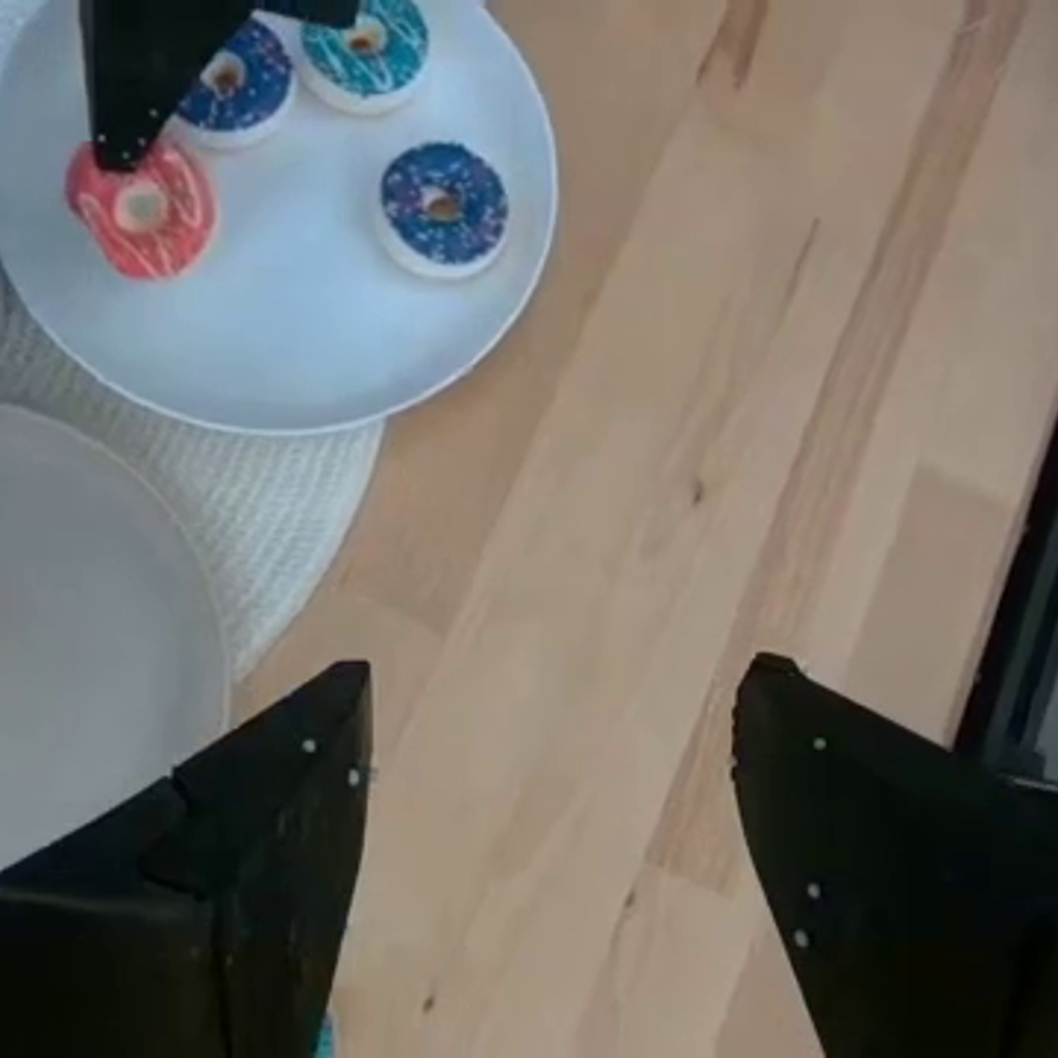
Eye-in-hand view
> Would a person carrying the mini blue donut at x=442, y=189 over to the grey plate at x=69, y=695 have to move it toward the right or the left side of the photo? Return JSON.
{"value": "left"}
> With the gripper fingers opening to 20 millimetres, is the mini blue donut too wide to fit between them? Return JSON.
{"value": true}
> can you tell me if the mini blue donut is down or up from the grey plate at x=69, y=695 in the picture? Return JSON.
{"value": "up"}
